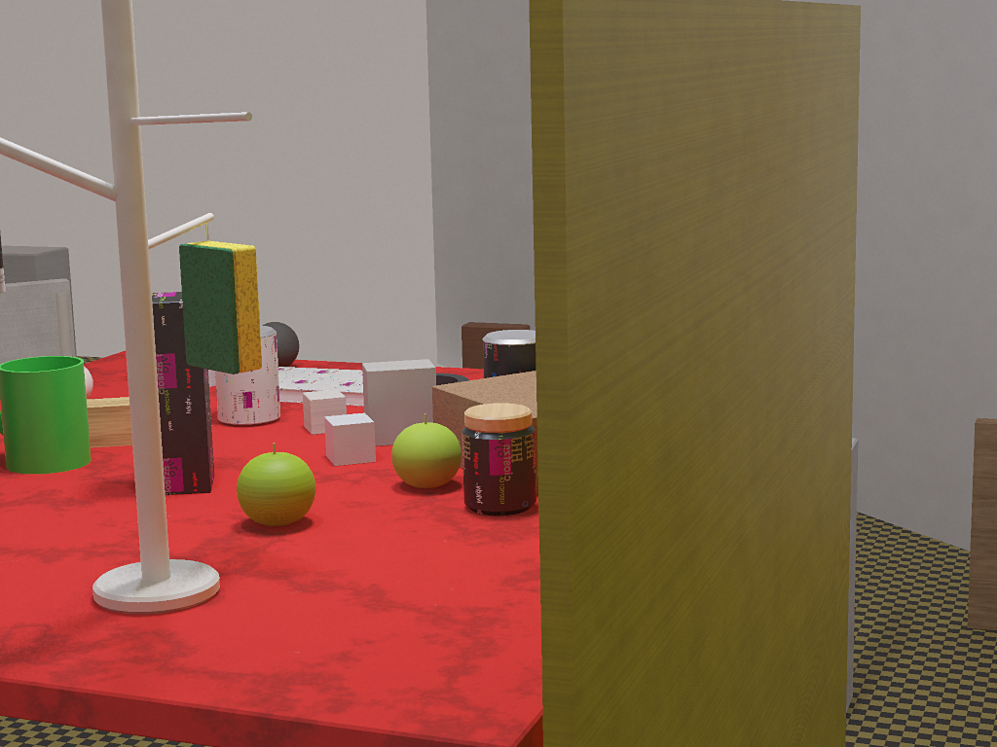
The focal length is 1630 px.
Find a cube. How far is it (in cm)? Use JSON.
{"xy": [350, 439], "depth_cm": 172.9}
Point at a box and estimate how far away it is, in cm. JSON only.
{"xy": [397, 396], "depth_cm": 180.3}
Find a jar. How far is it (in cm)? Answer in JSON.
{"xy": [498, 459], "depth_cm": 151.9}
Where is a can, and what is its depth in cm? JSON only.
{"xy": [251, 389], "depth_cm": 190.5}
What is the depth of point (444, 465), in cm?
160.9
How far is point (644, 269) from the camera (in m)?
1.105
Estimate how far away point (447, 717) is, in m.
1.083
